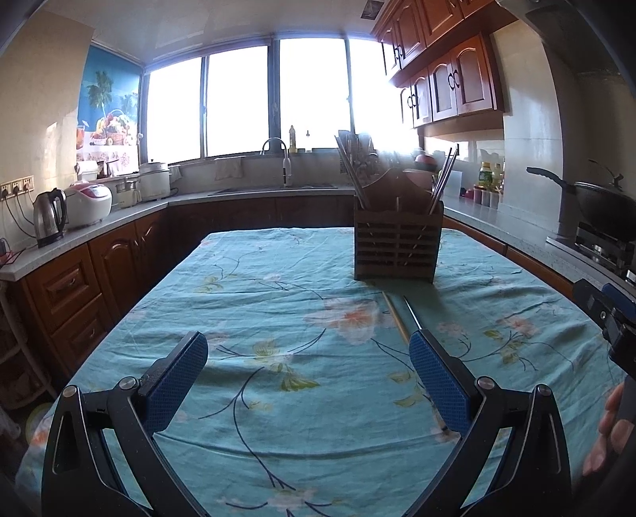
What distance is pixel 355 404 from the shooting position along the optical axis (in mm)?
176

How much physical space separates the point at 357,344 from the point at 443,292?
18.9 centimetres

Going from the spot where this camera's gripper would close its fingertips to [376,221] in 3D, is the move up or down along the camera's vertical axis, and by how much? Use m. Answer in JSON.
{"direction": "up", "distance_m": 0.095}

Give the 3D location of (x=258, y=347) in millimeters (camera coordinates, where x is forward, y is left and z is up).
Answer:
(249, 52, -93)

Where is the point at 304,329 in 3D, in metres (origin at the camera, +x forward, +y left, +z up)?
(0.281, 0.002, -0.080)

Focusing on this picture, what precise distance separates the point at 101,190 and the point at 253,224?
2.993ft

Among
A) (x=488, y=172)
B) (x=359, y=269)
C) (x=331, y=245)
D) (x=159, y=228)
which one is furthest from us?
(x=159, y=228)

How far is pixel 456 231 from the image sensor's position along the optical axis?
0.664 m

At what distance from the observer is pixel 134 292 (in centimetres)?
102.2

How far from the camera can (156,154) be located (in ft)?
6.140

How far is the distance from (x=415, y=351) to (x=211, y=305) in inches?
11.63

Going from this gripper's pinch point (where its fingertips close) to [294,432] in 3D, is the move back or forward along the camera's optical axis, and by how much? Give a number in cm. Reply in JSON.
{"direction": "forward", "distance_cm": 2.2}

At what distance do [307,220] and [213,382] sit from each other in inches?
49.57

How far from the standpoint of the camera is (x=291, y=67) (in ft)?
5.451

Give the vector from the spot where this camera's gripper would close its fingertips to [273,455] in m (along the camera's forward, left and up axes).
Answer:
(0.002, 0.023, -0.103)

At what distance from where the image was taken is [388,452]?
129 millimetres

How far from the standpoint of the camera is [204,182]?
1.809 metres

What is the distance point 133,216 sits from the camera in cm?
102.3

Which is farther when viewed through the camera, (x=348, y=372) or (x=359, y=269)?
(x=359, y=269)

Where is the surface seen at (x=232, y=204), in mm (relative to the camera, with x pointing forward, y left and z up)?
(1362, 428, 332)

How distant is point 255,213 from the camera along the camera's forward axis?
1.388 meters

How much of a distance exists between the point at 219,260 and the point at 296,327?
28.4cm

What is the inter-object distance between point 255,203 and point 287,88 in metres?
1.222

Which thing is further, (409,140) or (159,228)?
(409,140)

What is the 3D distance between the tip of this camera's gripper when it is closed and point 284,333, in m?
0.154

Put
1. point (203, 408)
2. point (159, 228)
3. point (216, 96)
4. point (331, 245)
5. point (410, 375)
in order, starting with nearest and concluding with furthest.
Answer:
point (203, 408), point (410, 375), point (331, 245), point (159, 228), point (216, 96)

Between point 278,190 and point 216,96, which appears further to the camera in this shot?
point 216,96
